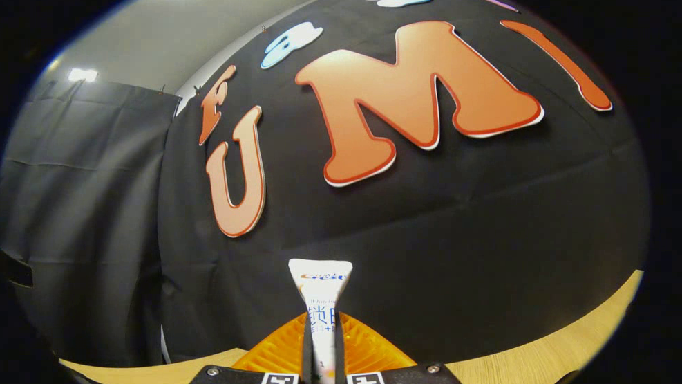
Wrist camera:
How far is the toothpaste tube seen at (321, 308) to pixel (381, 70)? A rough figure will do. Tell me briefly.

The distance from the toothpaste tube seen at (321, 308) to pixel (381, 70) is 38 cm.

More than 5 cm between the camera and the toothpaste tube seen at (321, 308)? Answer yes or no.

yes

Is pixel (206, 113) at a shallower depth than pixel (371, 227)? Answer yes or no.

no

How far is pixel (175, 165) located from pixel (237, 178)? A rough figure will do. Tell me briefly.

The straight-line distance between pixel (175, 165) and pixel (237, 178) is 44 cm.

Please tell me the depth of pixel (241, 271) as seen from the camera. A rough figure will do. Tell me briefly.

Seen from the camera, pixel (241, 271) lies at a depth of 45 cm.

